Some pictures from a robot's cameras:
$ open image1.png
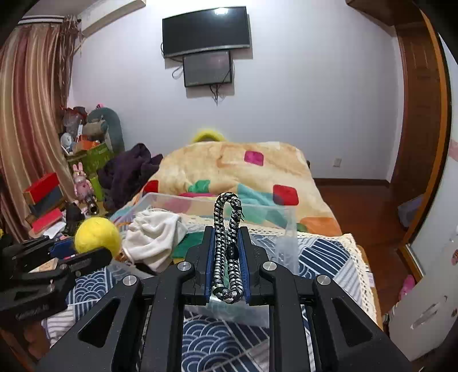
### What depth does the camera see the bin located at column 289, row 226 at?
Somewhere near 23.2 cm.

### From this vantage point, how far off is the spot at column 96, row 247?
Roughly 11.8 cm from the viewpoint.

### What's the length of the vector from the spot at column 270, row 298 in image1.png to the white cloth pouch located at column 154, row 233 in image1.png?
About 17.6 cm apart.

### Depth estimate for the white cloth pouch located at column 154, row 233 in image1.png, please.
About 20.6 cm.

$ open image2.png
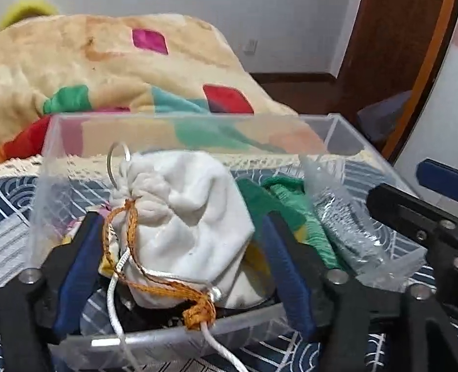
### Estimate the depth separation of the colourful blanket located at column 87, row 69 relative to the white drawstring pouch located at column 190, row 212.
Depth difference is 36.3 cm.

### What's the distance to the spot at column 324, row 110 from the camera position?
I'd say 191.6 cm.

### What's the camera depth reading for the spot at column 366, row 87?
Its depth is about 197.1 cm.

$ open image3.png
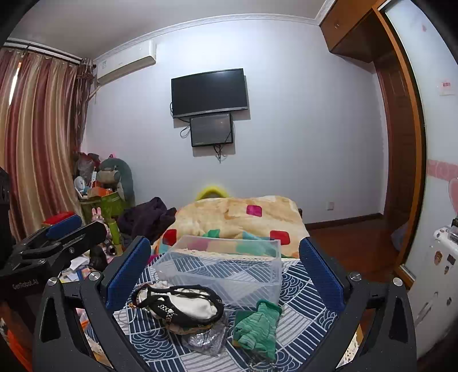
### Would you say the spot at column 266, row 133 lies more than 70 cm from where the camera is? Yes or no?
Yes

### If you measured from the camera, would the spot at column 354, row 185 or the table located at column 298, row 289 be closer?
The table located at column 298, row 289.

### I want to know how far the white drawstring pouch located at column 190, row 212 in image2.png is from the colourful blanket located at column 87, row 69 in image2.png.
Around 50.2 cm.

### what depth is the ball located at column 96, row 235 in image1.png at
It's 12.1 cm away.

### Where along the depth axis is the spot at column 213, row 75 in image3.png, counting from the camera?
Maybe 143.9 cm.

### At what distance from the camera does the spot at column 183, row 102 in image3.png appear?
That's 153.0 cm.

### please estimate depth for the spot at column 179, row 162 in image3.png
I'd estimate 173.4 cm.

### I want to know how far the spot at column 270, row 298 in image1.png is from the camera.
Somewhere near 6.7 cm.

